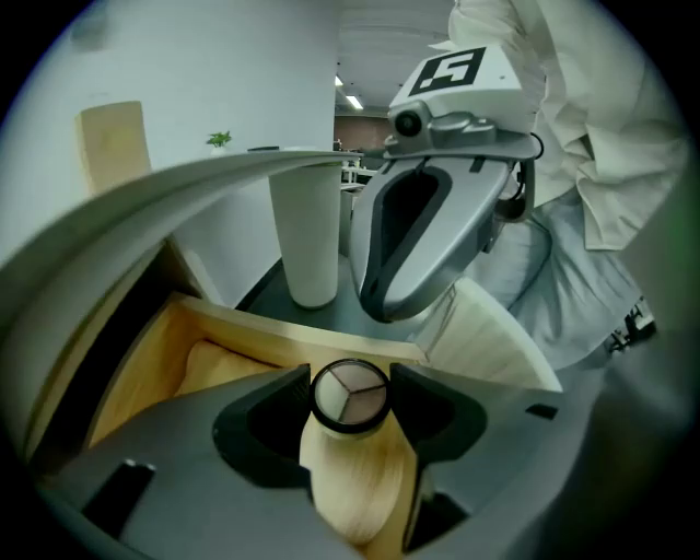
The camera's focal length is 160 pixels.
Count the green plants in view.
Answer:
one
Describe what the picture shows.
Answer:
A gripper holds a small round makeup compact with three colored sections above an open wooden drawer, while another gripper with a camera and a black-and-white marker is nearby, beside a person in light clothing.
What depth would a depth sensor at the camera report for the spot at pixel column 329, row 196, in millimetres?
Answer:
550 mm
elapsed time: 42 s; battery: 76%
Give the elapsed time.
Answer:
42 s
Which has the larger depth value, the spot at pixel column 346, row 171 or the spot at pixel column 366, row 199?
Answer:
the spot at pixel column 346, row 171
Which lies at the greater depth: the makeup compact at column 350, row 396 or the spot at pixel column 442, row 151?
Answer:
the spot at pixel column 442, row 151
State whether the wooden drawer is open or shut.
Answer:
open
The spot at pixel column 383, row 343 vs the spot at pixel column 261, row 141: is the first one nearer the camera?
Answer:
yes
